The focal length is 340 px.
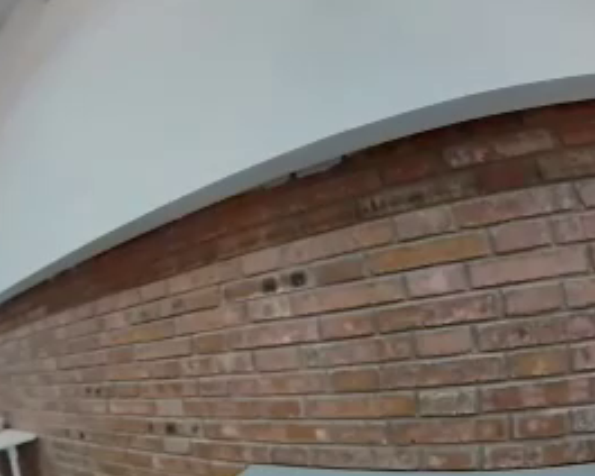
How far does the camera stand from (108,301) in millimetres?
973

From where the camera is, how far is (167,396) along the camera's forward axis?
834 mm

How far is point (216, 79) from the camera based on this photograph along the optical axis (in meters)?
0.76

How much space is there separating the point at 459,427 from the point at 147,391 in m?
0.82

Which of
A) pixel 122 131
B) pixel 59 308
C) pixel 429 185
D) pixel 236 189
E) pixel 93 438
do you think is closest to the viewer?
pixel 429 185

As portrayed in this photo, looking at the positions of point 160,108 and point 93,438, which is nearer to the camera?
point 160,108

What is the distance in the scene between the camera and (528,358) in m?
0.57

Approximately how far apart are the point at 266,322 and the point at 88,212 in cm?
59.8

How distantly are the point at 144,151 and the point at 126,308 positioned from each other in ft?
1.55

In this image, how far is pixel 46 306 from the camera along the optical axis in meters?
1.12

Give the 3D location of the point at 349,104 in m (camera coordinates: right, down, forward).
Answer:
(0.096, -0.240, 0.636)

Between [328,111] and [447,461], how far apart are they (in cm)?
70.2

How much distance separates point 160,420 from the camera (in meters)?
0.83

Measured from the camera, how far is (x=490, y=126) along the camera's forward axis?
0.67m

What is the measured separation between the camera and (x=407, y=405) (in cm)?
63.1

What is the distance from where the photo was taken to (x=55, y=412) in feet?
3.38

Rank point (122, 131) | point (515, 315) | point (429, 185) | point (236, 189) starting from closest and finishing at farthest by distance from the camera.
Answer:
point (515, 315)
point (429, 185)
point (236, 189)
point (122, 131)

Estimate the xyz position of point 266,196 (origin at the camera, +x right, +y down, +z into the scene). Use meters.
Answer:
(-0.072, -0.098, 0.822)

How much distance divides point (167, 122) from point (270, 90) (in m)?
0.27

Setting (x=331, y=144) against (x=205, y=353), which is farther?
(x=205, y=353)

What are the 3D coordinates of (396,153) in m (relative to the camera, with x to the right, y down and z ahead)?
(0.202, -0.174, 0.732)

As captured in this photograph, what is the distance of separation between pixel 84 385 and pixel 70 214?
0.62 meters

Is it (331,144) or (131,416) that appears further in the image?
(131,416)
